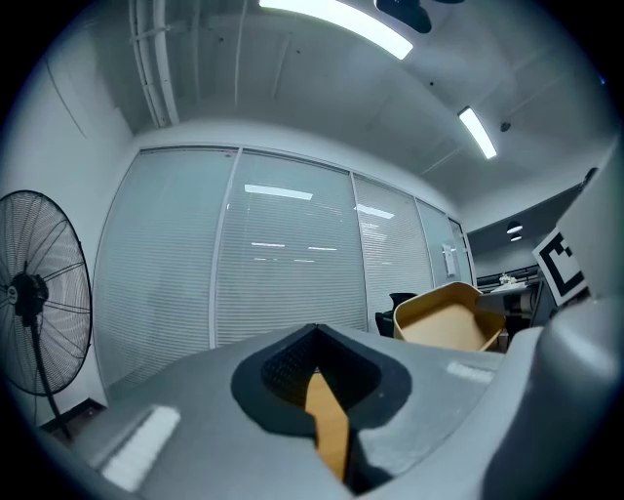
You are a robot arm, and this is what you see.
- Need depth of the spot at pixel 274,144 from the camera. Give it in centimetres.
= 115.9
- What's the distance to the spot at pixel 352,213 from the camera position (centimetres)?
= 123.3
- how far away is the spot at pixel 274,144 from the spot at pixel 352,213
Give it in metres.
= 0.965
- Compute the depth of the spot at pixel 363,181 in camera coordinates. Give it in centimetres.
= 140.2
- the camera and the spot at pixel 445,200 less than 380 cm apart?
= Yes
